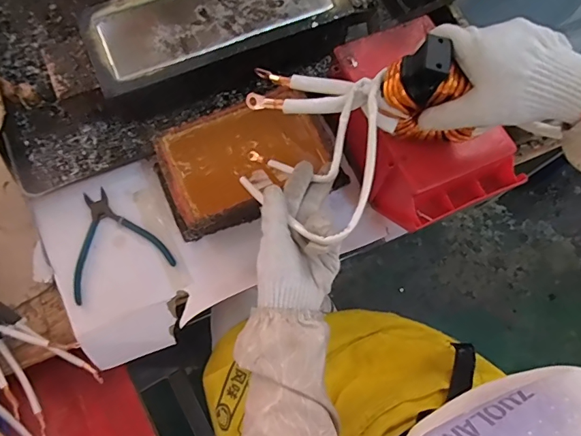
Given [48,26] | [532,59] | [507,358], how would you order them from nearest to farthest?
[532,59], [48,26], [507,358]

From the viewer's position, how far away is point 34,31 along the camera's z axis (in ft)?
2.17

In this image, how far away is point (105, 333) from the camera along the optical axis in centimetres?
54.4

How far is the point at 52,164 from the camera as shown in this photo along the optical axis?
59.7 centimetres

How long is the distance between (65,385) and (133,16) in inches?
19.41

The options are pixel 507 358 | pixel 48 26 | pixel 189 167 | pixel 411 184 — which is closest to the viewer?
pixel 411 184

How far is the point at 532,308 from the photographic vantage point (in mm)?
1368

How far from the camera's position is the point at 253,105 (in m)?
0.53

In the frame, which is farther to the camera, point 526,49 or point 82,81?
point 82,81

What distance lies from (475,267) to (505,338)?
22.3 centimetres

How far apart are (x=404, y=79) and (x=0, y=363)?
55.4cm

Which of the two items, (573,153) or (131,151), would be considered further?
(131,151)

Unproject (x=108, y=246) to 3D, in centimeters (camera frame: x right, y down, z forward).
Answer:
(-23.6, 3.8, 57.2)

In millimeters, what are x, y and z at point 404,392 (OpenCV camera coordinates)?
(121, 185, 477)

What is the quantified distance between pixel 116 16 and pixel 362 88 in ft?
1.16

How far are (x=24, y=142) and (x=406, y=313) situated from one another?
3.571ft

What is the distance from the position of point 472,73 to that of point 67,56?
49.0 centimetres

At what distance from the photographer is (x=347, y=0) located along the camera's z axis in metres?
0.60

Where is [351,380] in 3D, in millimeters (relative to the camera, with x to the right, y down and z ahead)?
(71, 189, 523)

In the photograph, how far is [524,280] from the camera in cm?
139.4

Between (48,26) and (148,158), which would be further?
(48,26)

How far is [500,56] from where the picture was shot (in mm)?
365

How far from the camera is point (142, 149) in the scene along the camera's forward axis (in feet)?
1.99
